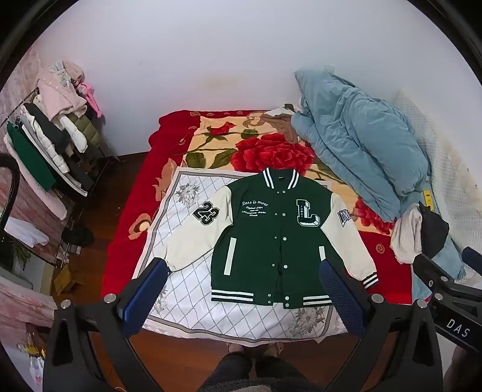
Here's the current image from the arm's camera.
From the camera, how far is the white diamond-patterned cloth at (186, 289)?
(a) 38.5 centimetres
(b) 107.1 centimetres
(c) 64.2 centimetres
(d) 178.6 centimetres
c
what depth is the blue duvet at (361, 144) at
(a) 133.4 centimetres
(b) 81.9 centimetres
b
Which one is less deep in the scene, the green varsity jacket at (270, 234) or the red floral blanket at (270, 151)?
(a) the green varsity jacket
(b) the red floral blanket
a
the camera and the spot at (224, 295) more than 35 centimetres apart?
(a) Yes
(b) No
a
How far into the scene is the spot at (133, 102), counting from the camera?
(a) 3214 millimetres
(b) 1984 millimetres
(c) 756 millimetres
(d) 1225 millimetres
d
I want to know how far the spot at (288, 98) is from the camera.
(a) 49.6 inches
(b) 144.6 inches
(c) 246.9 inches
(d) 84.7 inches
a
